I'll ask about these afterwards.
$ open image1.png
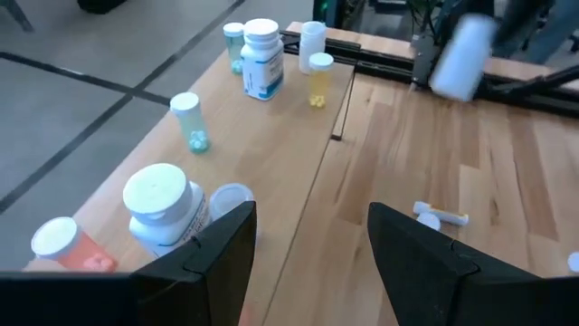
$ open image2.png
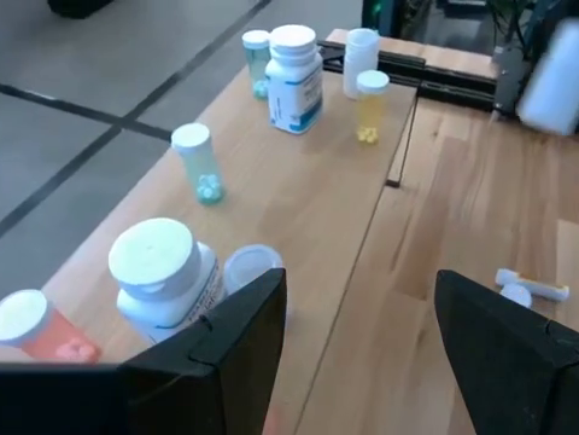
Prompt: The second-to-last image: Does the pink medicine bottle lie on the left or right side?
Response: Left.

